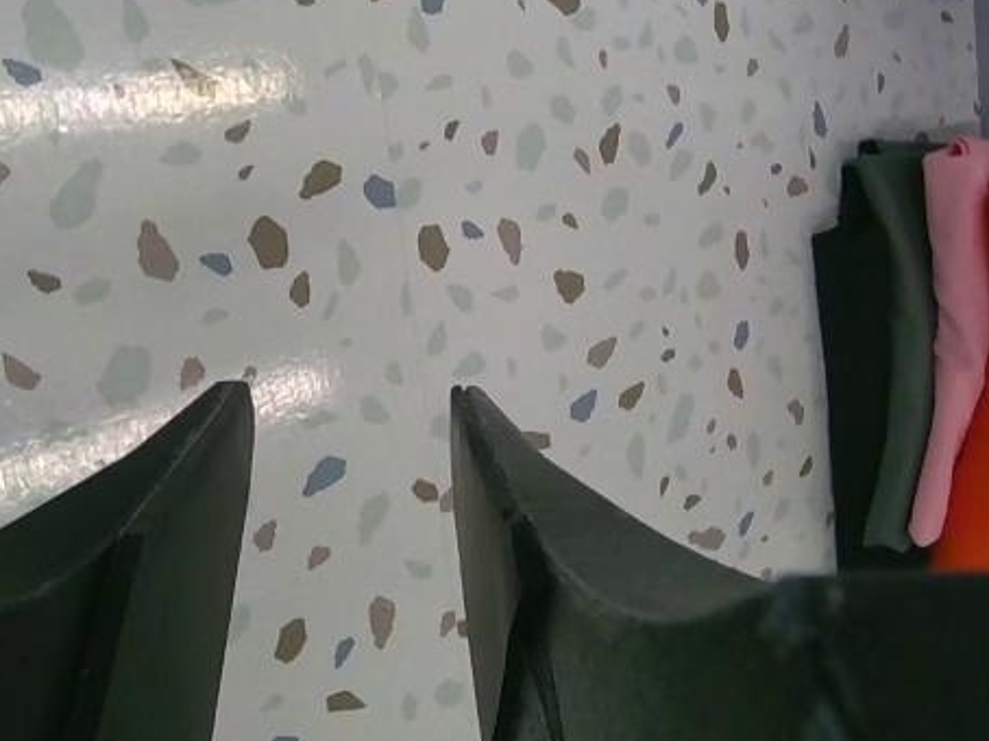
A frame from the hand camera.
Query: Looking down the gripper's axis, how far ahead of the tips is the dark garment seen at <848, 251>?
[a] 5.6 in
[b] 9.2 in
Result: [b] 9.2 in
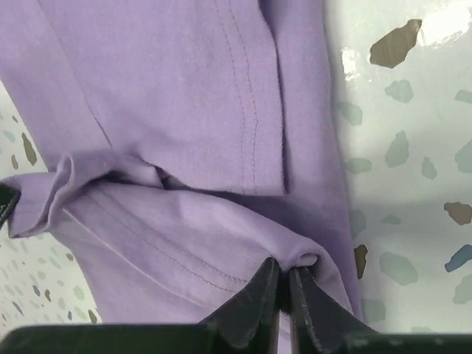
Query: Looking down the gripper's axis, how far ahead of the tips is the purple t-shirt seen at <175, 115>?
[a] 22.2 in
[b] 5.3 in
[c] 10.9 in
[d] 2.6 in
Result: [d] 2.6 in
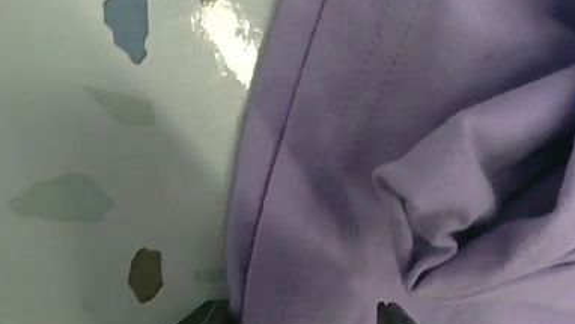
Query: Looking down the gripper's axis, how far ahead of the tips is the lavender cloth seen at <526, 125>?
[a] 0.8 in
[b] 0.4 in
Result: [b] 0.4 in
